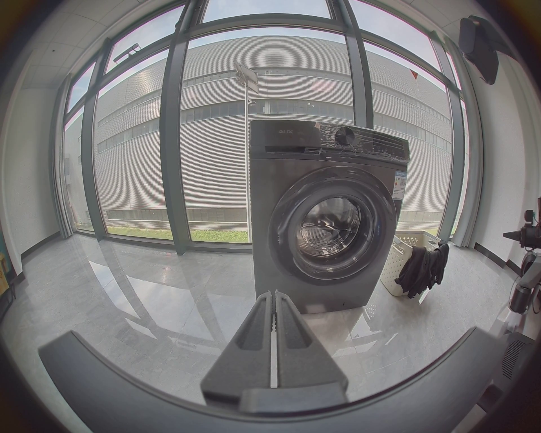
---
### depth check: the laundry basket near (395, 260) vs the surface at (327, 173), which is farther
the laundry basket near (395, 260)

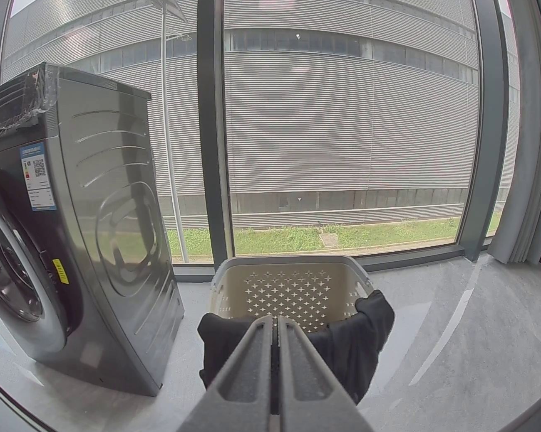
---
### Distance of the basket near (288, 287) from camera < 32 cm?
no

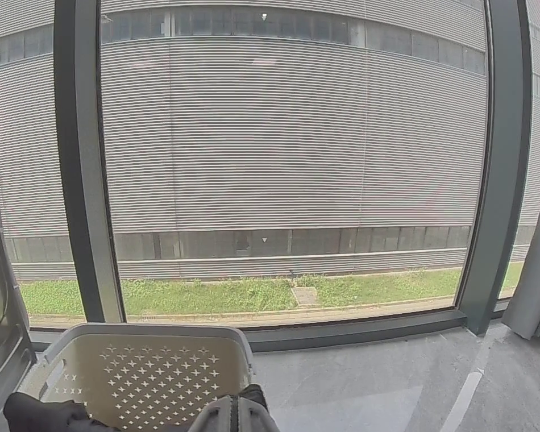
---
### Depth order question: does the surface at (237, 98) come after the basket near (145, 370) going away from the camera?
yes

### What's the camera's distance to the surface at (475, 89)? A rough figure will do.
approx. 101 cm

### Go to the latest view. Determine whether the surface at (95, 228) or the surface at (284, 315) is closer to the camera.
the surface at (95, 228)

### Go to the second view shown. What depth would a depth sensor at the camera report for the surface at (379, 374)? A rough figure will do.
approx. 55 cm

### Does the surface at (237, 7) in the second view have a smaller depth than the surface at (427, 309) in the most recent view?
yes

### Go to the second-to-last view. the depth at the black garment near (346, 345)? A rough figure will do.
approx. 36 cm

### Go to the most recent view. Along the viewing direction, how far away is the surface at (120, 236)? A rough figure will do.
approx. 88 cm

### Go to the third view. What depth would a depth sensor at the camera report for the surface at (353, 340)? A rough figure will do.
approx. 104 cm

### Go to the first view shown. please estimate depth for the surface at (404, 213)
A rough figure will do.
approx. 114 cm

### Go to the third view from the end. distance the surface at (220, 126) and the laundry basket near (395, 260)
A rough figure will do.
approx. 148 cm

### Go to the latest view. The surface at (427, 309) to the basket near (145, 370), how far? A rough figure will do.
approx. 116 cm

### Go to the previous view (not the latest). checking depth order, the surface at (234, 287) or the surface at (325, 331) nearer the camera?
the surface at (325, 331)

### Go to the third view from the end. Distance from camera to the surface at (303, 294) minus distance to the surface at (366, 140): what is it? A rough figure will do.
approx. 20 cm

